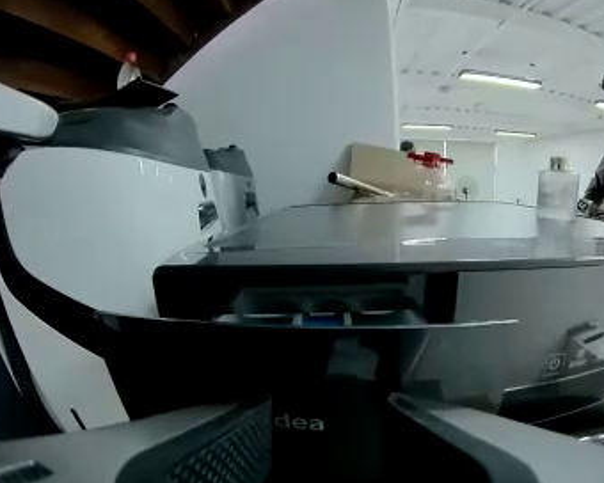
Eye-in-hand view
Operator: Range to the machine at column 542, row 336?
Robot: Around 0.130 metres.
Operator: I'm trying to figure out if the spot at column 516, row 411 or the spot at column 206, row 59 is closer to the camera. Which?
Robot: The spot at column 516, row 411.
Operator: What is the true 3D distance from the machine at column 542, row 336 to the drawer at column 311, row 300?
Robot: Around 0.158 metres.
Operator: Is the drawer at column 311, row 300 out past 0.28 metres from the camera? True or false?
Robot: False.
Operator: dist the spot at column 443, row 146 to the spot at column 89, row 205?
Robot: Around 6.563 metres.
Operator: farther from camera: the spot at column 508, row 267 or the spot at column 89, row 205?
Robot: The spot at column 89, row 205.
Operator: Not the pixel distance, the real one: how far is the spot at column 464, row 38 from the spot at column 219, row 151?
Robot: Around 3.211 metres.
Operator: Tell me the distance from the viewpoint to the spot at column 464, row 38.
Robot: Around 2.398 metres.
